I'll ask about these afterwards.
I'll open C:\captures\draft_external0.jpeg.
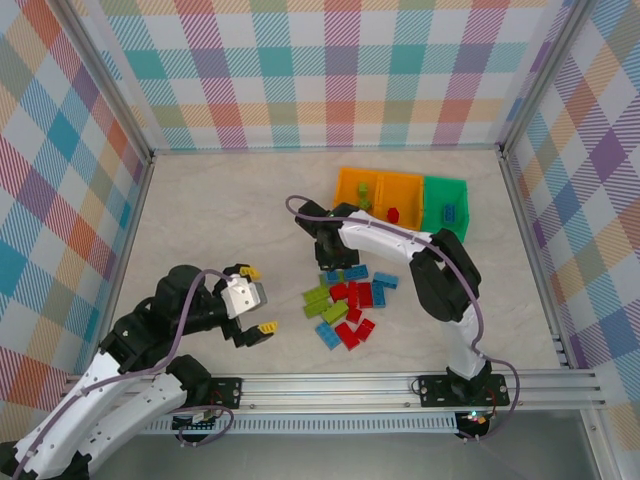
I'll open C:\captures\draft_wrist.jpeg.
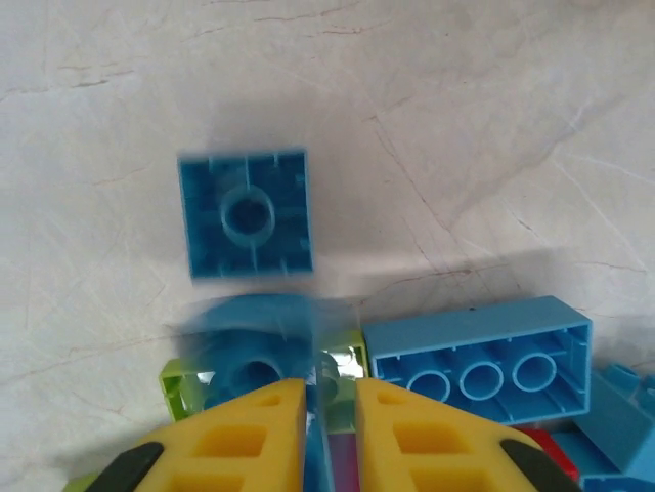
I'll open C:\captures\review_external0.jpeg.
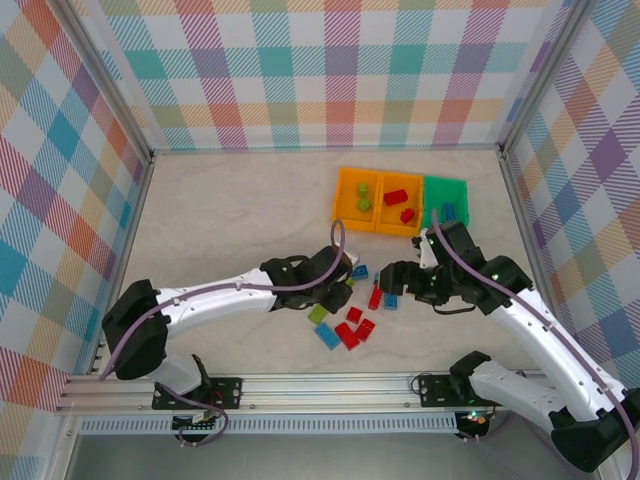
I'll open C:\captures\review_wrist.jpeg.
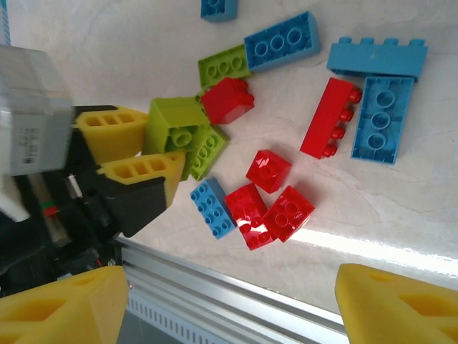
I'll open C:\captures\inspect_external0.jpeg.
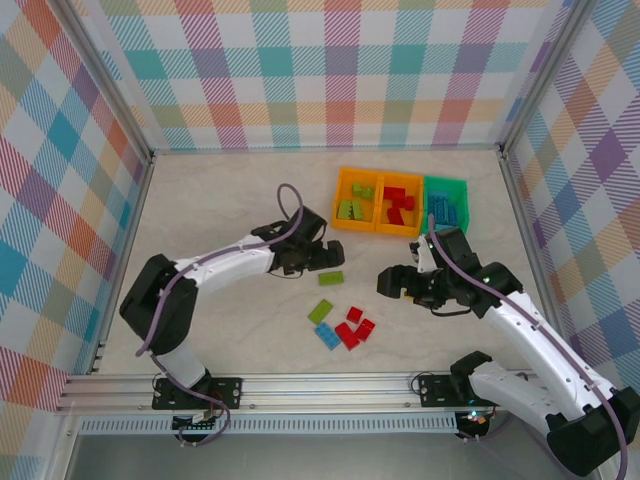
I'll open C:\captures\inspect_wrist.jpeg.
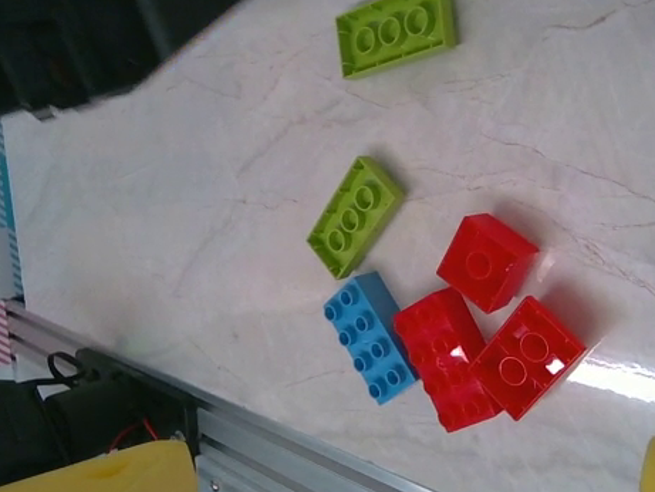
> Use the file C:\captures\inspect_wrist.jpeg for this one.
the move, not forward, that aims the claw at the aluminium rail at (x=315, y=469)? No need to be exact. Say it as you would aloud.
left: six centimetres / down: twenty-two centimetres
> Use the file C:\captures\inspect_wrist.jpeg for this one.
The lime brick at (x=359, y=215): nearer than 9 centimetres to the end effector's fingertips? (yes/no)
no
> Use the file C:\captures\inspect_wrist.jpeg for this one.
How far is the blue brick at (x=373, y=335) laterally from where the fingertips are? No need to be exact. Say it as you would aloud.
left: two centimetres
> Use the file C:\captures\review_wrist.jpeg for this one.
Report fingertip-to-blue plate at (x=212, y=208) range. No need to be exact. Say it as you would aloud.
twenty-three centimetres
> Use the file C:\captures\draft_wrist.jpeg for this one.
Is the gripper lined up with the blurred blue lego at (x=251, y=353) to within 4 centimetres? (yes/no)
yes
